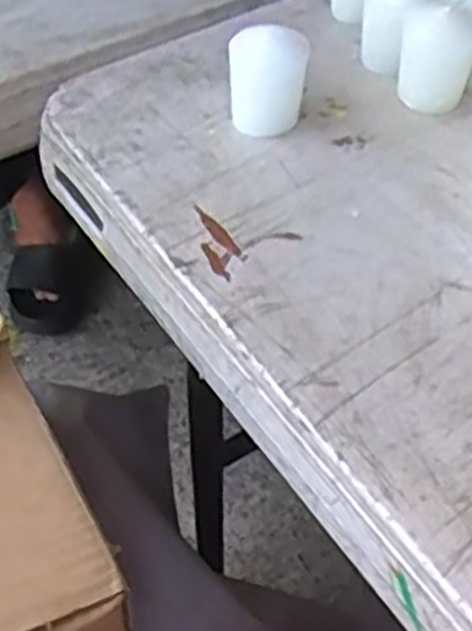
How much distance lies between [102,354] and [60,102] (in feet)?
2.87

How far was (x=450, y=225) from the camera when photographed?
43.0cm

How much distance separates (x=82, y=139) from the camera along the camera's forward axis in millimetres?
473

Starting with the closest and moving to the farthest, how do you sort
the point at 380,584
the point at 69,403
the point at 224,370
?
the point at 380,584 → the point at 224,370 → the point at 69,403

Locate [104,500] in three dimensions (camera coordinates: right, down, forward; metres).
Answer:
(-0.095, 0.134, 0.637)

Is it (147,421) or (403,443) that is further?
(147,421)

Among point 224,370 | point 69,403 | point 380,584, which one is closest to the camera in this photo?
point 380,584

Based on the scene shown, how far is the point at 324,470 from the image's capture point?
356 mm

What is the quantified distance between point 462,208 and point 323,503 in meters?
0.17

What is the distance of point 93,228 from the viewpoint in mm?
477

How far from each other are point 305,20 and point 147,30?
93 millimetres

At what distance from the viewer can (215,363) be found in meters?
0.40

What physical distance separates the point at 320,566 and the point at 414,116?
72.4cm

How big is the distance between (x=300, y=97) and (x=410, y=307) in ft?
0.47

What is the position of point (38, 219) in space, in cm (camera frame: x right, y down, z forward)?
(-29.1, -14.0, 133.8)

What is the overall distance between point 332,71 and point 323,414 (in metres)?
0.23

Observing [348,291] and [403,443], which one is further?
[348,291]

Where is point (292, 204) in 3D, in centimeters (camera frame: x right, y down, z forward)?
(2.7, -5.3, 43.9)

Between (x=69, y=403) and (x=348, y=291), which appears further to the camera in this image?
(x=69, y=403)

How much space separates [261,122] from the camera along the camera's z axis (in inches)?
18.38

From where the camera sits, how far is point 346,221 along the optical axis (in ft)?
1.41

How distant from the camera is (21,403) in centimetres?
42.0

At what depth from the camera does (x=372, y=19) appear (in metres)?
0.50
